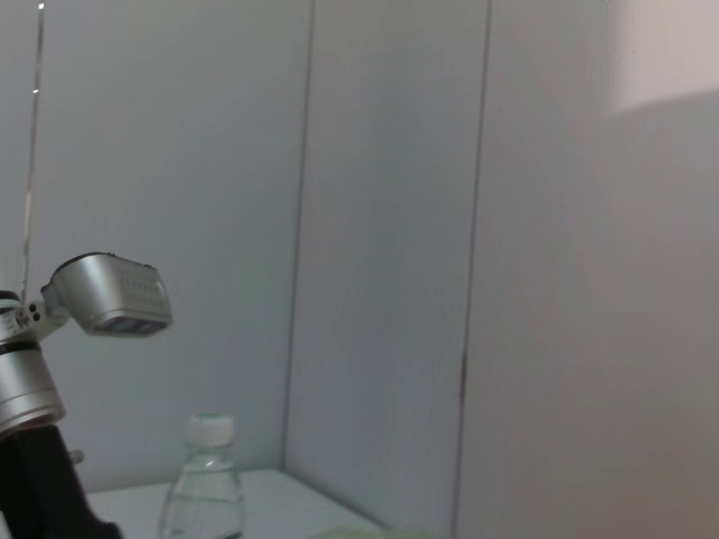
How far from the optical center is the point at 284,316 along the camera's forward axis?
104.8 cm

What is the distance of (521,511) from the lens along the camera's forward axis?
63.0cm

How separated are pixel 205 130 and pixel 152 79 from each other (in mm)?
95

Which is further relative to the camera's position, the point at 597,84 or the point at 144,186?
the point at 144,186

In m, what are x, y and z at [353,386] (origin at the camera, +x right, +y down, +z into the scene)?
(-0.018, 0.152, 0.891)

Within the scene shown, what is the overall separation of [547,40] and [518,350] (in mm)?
287

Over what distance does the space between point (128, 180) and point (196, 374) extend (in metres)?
0.29

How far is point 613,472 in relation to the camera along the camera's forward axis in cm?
55.1

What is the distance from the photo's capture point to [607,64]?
0.57m

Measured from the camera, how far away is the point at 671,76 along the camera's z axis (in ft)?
1.69

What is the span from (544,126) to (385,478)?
0.45 m

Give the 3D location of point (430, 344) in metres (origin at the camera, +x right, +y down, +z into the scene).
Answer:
(0.071, 0.082, 0.756)

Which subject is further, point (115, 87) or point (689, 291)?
point (115, 87)

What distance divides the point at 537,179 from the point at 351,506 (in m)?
0.49

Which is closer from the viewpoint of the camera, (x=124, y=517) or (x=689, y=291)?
(x=689, y=291)

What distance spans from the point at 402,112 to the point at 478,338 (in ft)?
0.99

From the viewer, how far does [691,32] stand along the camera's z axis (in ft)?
1.65

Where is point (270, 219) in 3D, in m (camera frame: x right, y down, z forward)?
(-0.147, -0.078, 1.029)

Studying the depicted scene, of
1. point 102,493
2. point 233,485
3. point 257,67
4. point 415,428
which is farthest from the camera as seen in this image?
point 257,67

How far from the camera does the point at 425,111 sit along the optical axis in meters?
0.79

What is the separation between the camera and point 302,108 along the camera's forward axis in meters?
1.05

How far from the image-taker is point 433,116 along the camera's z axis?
77.5 cm

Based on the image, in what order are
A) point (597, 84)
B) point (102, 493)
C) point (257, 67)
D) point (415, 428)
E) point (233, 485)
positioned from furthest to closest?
point (257, 67)
point (102, 493)
point (415, 428)
point (597, 84)
point (233, 485)
